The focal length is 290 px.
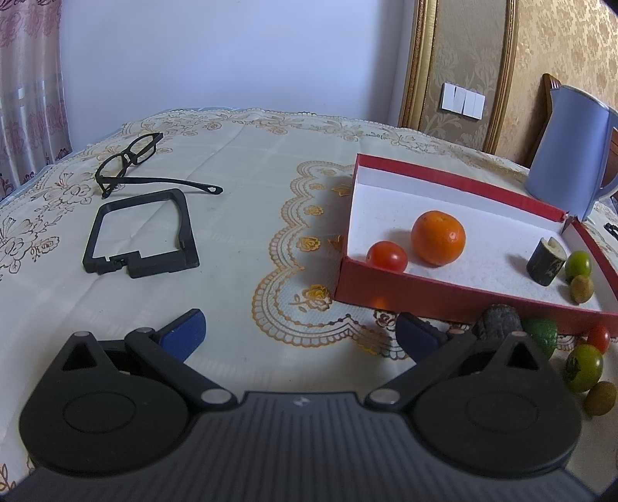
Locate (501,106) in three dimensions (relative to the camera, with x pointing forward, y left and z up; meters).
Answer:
(0.740, -0.703, 0.483)

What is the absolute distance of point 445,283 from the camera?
14.4cm

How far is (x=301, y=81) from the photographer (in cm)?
80.0

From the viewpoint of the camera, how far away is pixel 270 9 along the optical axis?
655 millimetres

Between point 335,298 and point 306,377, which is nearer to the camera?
point 306,377

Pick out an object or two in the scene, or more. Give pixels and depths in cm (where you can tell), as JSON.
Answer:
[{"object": "green fruit", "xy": [578, 265]}, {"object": "small red tomato", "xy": [387, 256], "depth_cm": 17.9}, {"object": "dark cut stub", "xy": [545, 261], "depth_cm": 18.6}, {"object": "brownish fruit", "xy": [581, 289]}, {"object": "blue kettle", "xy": [570, 151]}, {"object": "brown fruit", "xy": [600, 398]}]

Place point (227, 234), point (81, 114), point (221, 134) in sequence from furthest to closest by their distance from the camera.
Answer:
point (81, 114) > point (221, 134) > point (227, 234)

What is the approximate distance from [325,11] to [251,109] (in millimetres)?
450

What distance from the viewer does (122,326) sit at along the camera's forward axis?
0.463 feet

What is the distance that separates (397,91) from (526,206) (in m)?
0.67

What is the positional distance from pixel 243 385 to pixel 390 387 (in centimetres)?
8.6

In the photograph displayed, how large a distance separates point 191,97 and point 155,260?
0.83 meters

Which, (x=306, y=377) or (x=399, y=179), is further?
(x=399, y=179)

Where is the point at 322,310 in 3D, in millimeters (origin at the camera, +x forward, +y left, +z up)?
(168, -13, -39)

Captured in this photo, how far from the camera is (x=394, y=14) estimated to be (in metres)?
0.66

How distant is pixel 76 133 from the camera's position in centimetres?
79.8

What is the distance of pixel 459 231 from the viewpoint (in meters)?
0.19

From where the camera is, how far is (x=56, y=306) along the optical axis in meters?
0.14
